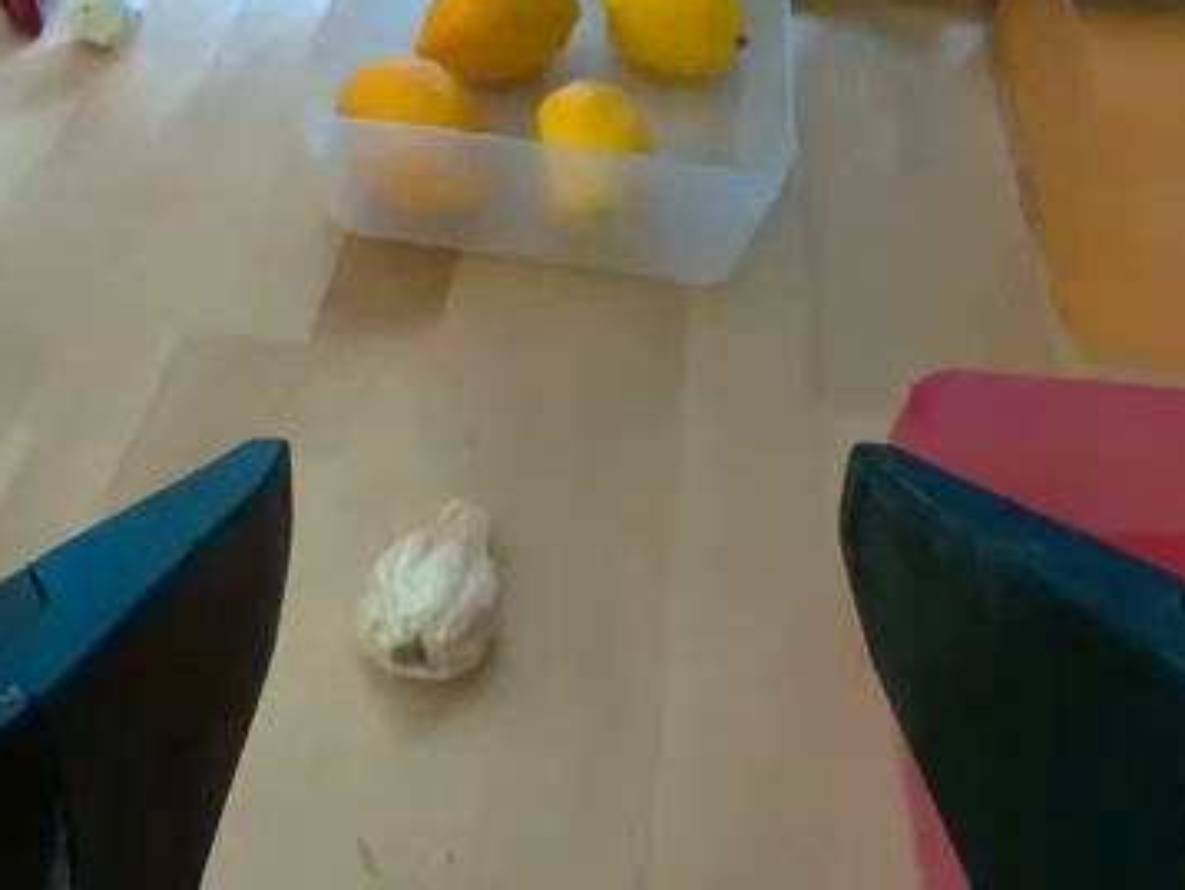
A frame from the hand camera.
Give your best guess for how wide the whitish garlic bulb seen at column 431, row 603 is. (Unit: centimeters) 3.8
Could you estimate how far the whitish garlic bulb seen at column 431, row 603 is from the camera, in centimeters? 29.7
